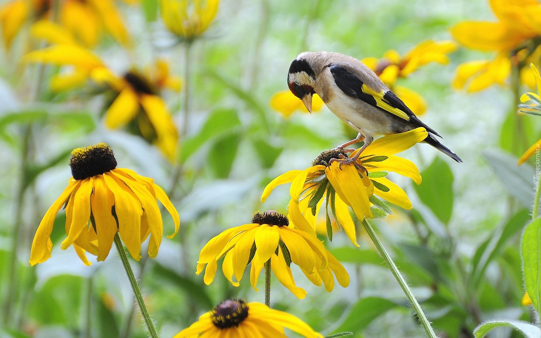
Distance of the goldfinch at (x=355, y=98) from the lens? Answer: roughly 44.6cm
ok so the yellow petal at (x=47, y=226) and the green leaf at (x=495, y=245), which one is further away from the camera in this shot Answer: the green leaf
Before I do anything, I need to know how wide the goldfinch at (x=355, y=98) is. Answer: roughly 5.5cm
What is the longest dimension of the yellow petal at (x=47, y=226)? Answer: roughly 4.9cm
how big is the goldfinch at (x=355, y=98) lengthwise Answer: roughly 11.1cm
